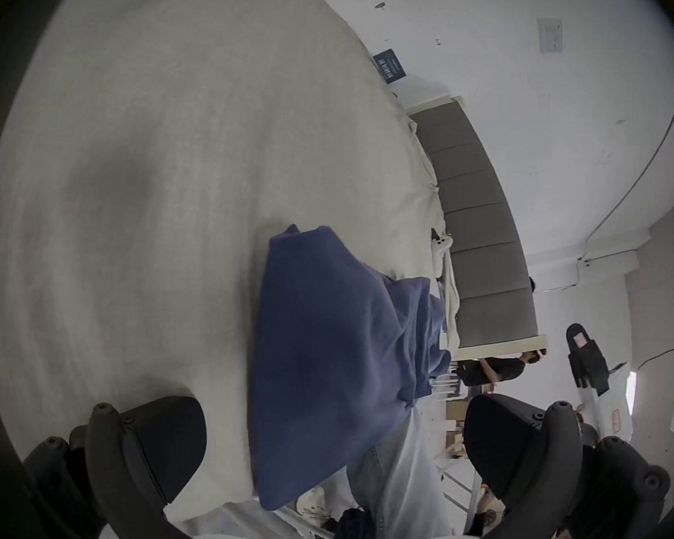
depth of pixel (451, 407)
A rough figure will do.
Estimated at 3.46 metres.
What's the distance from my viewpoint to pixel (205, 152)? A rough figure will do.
Pixel (205, 152) sits about 0.10 metres away.
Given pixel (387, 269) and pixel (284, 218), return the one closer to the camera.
Pixel (284, 218) is in front.
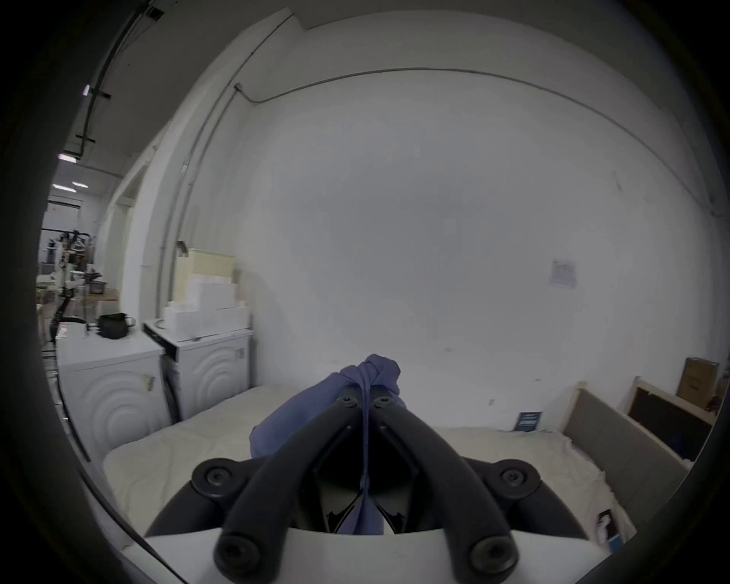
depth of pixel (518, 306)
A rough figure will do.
Estimated at 0.98 metres.
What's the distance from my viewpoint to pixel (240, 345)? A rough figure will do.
Pixel (240, 345) sits about 1.21 metres away.
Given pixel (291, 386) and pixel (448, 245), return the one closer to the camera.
Pixel (448, 245) is in front.
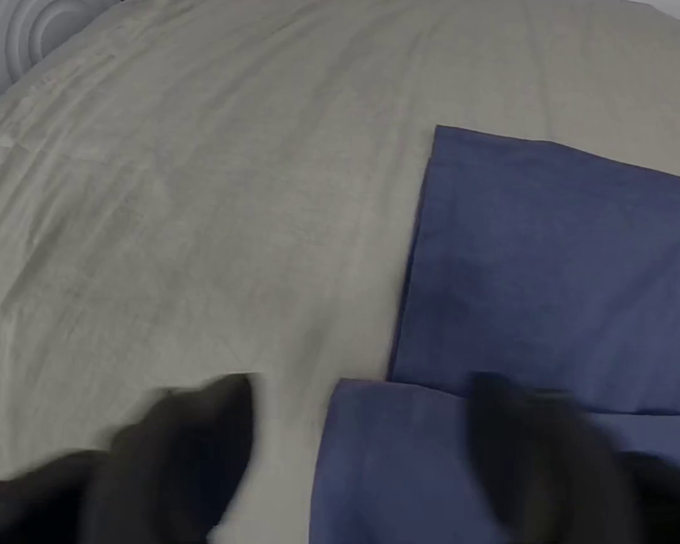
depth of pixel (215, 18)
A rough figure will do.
Estimated at 0.46 metres.
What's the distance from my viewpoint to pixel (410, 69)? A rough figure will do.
Pixel (410, 69) sits about 0.30 metres away.
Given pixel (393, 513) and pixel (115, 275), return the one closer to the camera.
Pixel (393, 513) is in front.
